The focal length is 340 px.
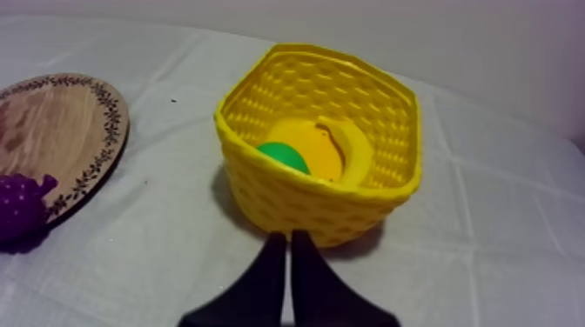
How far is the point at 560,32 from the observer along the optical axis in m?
0.54

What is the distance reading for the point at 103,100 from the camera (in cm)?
39.1

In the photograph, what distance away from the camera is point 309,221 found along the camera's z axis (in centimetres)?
26.7

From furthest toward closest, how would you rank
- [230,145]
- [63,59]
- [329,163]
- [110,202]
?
[63,59], [329,163], [110,202], [230,145]

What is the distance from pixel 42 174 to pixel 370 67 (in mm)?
407

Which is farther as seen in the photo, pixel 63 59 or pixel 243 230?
pixel 63 59

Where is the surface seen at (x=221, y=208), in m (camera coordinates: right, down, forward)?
(-0.080, 0.043, 0.328)

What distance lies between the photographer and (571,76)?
1.971 feet

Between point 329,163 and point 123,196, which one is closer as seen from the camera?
point 123,196

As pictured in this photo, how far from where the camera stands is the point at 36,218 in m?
0.23

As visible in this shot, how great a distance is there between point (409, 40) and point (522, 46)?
10.39 inches

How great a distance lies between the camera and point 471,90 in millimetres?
657

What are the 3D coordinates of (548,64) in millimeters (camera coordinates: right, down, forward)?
(558, -228, 595)

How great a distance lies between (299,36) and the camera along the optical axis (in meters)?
0.63

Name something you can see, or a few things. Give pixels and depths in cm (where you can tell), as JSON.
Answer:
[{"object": "basket", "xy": [305, 200], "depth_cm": 24.7}, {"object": "board", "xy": [60, 130], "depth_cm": 34.7}, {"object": "green fruit", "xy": [283, 158]}, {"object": "banana", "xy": [348, 150], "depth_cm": 39.6}]

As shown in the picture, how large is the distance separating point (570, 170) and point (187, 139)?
29.10 inches

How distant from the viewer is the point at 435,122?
544 millimetres

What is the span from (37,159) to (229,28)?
0.44 m
